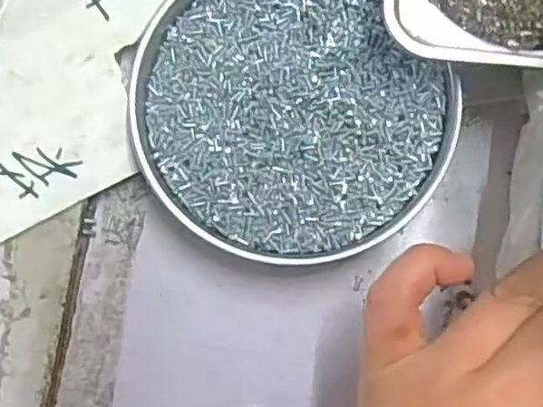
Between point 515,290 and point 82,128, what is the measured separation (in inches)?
7.56

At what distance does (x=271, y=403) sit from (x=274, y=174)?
0.099 metres

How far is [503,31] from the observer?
24.2cm

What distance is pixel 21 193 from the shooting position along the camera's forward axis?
0.928 ft

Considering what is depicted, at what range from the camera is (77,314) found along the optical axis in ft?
0.947

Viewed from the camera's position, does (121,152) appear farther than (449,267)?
Yes

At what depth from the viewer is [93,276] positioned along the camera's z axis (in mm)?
289

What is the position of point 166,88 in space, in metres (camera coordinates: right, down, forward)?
(-0.046, -0.051, 0.278)

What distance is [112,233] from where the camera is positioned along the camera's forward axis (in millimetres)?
290

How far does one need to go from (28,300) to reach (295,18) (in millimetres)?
169

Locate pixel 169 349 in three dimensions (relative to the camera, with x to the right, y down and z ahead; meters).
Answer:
(-0.044, 0.063, 0.284)

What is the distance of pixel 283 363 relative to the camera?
28.1cm

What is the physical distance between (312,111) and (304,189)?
0.116 feet

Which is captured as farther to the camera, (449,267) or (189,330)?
(189,330)

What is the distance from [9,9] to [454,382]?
0.244 metres

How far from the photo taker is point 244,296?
0.281 metres

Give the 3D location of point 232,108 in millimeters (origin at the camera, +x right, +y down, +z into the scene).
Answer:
(-17, -43, 280)

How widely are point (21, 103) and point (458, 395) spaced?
219mm

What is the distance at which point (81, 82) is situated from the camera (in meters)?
0.284

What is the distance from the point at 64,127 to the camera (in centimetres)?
28.4

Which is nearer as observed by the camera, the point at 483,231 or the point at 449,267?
the point at 449,267
